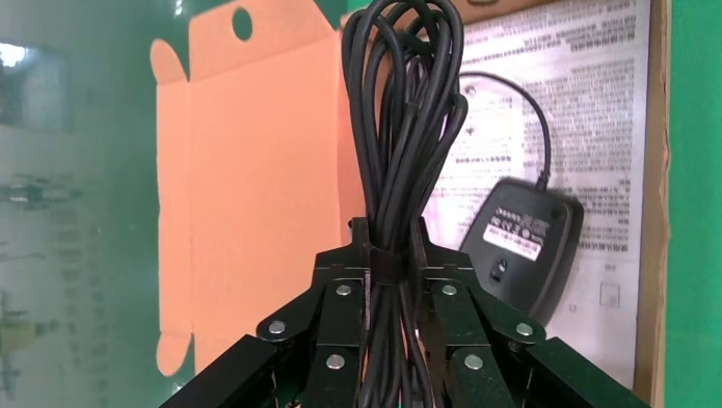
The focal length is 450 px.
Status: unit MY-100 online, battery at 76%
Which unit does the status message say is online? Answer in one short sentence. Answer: The unit that is online is MY-100.
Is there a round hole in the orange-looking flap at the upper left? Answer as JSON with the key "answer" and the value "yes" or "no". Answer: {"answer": "yes"}
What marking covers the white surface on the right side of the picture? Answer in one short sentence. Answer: It is covered in lines of small dark printed text.
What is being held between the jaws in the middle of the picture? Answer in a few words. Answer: A bundled black cable
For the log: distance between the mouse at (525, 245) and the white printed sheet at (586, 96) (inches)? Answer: Approx. 3.4 in.
